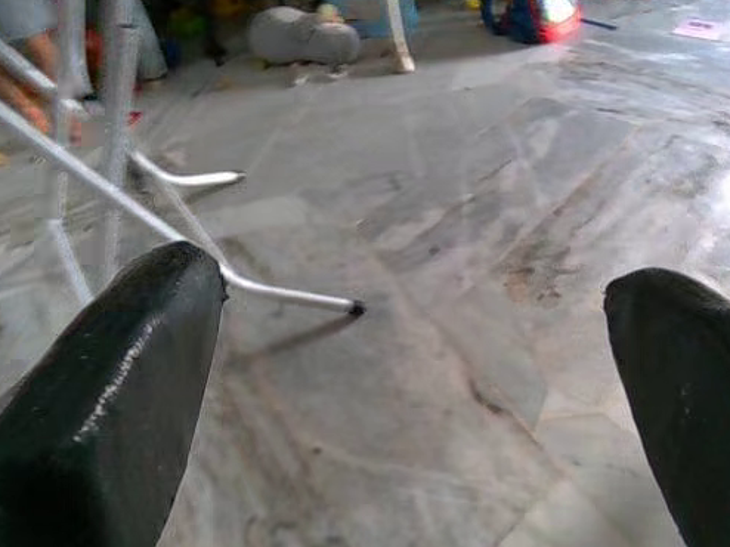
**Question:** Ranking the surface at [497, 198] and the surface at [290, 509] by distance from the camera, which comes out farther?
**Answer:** the surface at [497, 198]

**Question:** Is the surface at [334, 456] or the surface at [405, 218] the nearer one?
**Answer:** the surface at [334, 456]

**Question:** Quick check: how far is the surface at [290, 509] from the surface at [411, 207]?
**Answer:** 28.4 in

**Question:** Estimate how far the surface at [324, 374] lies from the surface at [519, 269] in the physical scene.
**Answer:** 17.5 in

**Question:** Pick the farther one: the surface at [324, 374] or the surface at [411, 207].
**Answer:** the surface at [411, 207]

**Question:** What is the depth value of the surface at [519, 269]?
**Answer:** 46.9 in

